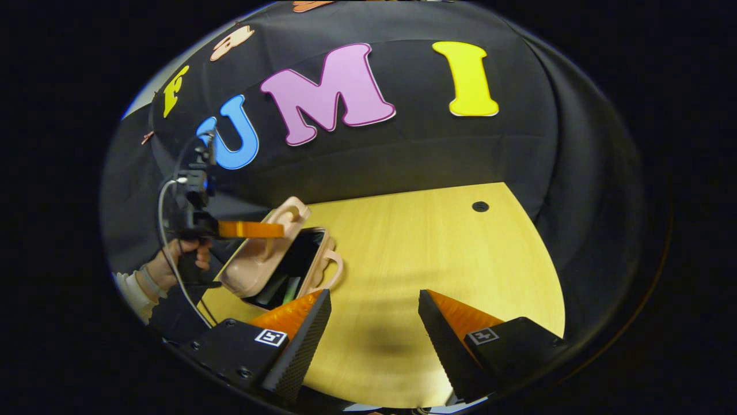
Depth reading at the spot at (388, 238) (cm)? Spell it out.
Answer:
Fifty-three centimetres
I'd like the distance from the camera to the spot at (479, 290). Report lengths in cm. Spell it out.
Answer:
Thirty-one centimetres
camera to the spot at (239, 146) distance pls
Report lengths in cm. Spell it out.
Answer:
Fifty-two centimetres
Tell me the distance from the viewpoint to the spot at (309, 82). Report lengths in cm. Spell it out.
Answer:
Thirty-eight centimetres
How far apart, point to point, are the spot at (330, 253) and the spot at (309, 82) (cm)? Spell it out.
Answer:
Fifty-eight centimetres
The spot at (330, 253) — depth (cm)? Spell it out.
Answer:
Fifty-two centimetres
